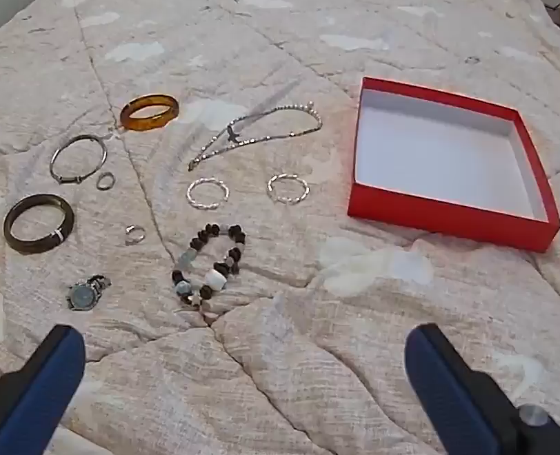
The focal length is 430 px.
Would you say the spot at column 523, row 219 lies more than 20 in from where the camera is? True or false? False.
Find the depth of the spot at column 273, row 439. 9.4 in.
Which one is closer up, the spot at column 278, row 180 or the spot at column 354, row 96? The spot at column 278, row 180.
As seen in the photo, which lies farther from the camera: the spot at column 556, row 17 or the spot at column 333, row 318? The spot at column 556, row 17.
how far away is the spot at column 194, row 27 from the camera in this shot 28.1 in.
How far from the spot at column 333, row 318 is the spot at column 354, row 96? 13.0 in.
